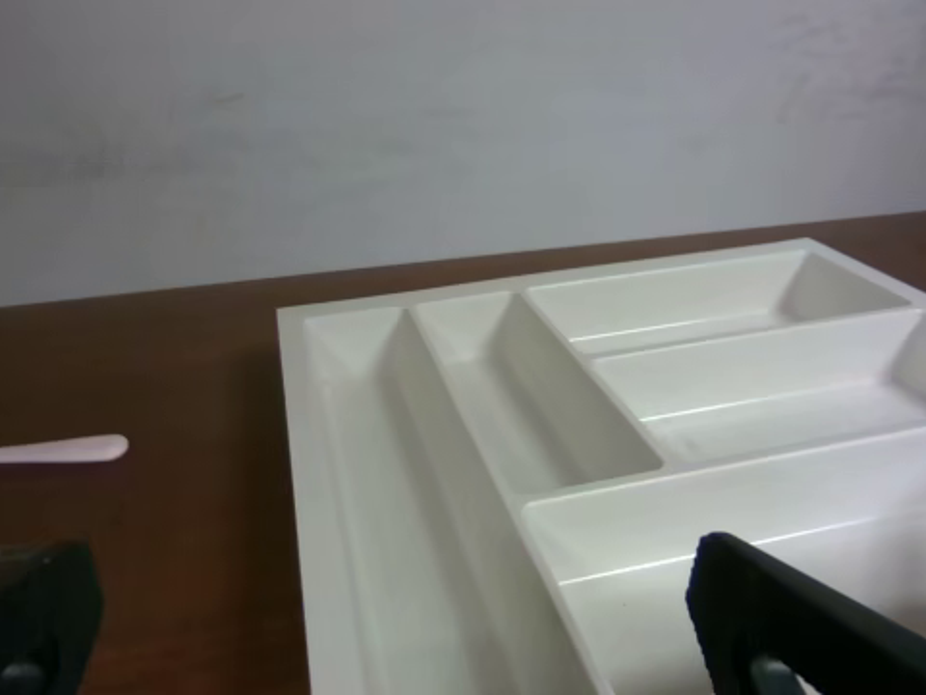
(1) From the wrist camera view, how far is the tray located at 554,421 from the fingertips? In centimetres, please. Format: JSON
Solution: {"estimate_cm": 30.3}
